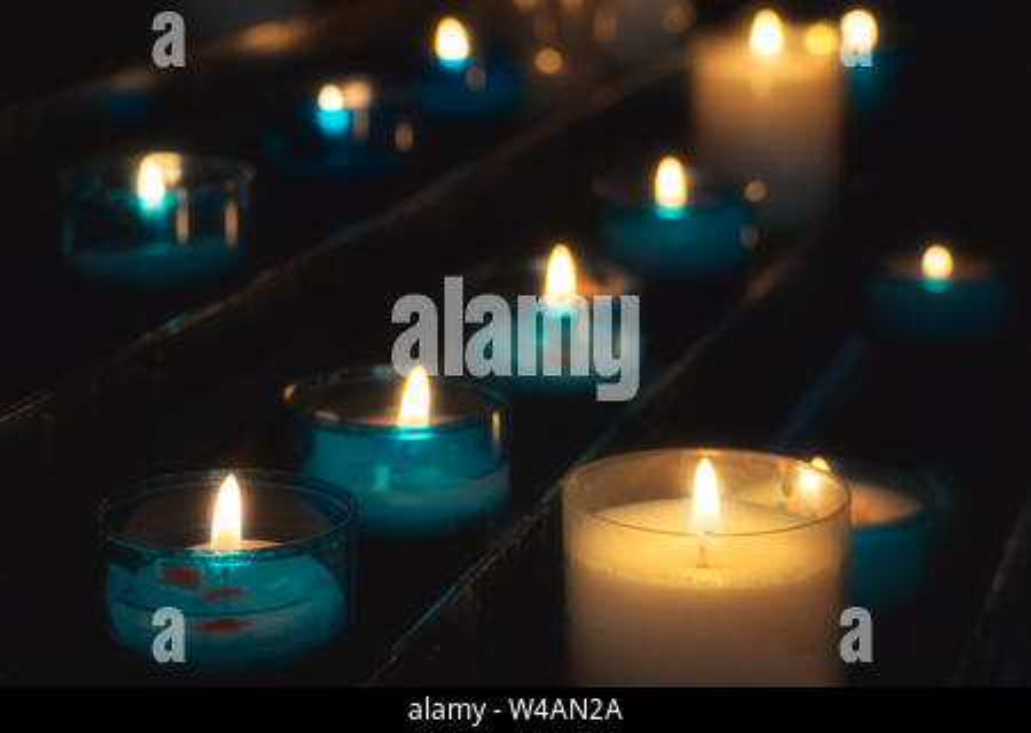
the point at x=239, y=411 vs the clear glass candle holder near x=704, y=569 depth delta (inches) = 5
depth to the glass rim near x=709, y=454 (inches) = 23
camera range to the candle flame near x=227, y=516 (inches) = 21
